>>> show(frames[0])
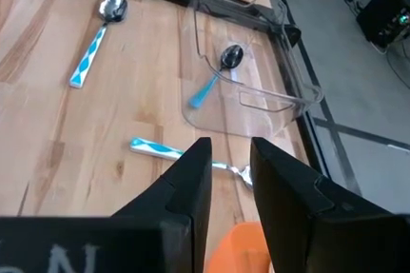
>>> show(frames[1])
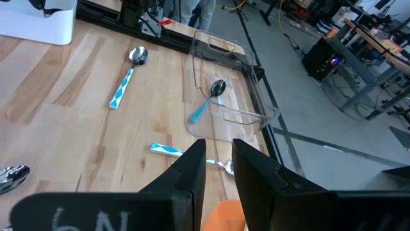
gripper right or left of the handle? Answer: right
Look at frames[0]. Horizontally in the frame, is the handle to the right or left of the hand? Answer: left
